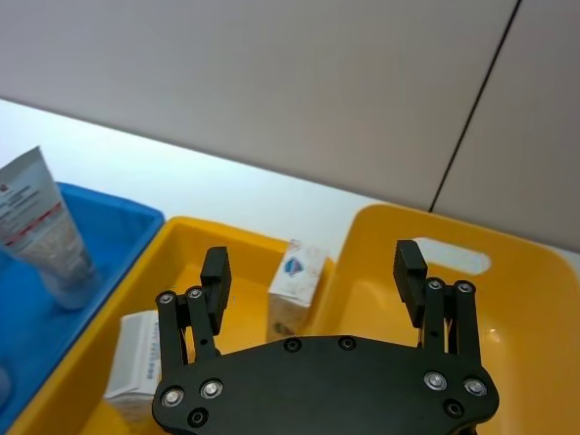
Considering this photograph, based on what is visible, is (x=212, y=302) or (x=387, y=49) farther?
(x=387, y=49)

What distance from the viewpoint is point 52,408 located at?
285 mm

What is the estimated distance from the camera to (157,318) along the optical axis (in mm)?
282

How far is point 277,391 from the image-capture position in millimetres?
108

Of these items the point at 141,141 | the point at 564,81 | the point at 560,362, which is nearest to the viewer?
the point at 560,362

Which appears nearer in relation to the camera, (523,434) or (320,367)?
(320,367)

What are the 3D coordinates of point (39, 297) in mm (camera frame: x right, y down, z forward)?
(-269, 86, 415)

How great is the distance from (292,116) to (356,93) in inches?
3.67

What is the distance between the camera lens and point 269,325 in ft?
1.138

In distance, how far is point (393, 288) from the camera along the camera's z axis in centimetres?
44.3

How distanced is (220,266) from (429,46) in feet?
1.130

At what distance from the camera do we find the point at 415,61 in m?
0.407

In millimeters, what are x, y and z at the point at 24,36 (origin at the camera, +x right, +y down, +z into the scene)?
(-394, -268, 572)

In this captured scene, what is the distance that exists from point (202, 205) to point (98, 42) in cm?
26.9

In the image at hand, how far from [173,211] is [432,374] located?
45.8cm

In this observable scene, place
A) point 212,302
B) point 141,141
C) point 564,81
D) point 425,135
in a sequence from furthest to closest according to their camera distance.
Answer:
point 141,141 → point 425,135 → point 564,81 → point 212,302

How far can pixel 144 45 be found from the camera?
511 mm

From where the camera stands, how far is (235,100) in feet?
1.713

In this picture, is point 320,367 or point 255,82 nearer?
point 320,367

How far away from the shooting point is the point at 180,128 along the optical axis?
59.5 cm

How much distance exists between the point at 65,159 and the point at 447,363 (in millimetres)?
621

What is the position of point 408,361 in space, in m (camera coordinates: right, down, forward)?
(0.035, 0.042, 0.113)

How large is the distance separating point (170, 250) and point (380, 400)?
1.122 feet
